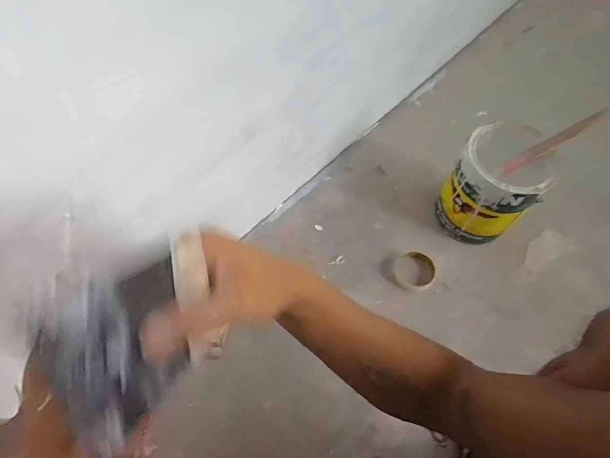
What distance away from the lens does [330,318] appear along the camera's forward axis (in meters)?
0.328

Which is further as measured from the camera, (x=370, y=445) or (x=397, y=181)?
(x=397, y=181)

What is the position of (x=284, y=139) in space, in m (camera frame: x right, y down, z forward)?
(-0.040, -0.172, 0.733)

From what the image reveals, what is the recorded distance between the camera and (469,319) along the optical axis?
75.1 centimetres

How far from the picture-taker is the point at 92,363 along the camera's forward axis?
0.587 ft

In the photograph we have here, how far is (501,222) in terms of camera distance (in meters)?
0.740

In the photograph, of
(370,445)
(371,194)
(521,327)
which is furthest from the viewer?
(371,194)

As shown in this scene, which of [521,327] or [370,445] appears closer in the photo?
[370,445]

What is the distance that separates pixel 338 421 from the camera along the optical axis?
0.643 m

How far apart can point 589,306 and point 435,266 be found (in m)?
0.297

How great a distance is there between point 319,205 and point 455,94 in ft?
1.761

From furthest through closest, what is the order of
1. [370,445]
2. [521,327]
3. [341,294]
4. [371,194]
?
[371,194]
[521,327]
[370,445]
[341,294]

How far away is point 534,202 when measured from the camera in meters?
0.679

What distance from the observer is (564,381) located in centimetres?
33.2

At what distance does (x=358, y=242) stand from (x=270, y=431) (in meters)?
0.402

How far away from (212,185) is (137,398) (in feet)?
1.607

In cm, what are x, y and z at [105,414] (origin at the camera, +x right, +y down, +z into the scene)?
(-10.2, 9.5, 19.3)

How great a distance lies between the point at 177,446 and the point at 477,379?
0.510m

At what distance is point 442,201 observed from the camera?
0.811 m

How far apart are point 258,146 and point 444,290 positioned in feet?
1.547

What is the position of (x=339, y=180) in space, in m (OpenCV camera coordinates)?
(0.082, -0.114, 0.900)

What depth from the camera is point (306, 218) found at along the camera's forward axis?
33.43 inches
